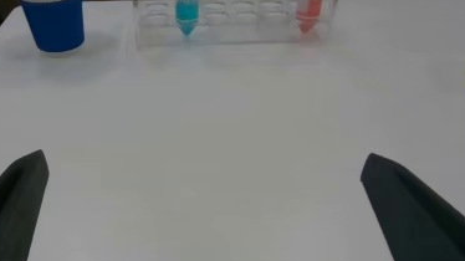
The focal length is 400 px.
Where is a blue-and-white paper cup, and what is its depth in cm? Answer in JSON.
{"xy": [54, 16], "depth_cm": 44.6}
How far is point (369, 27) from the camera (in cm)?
53.1
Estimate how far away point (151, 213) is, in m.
0.300
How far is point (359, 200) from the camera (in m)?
0.303
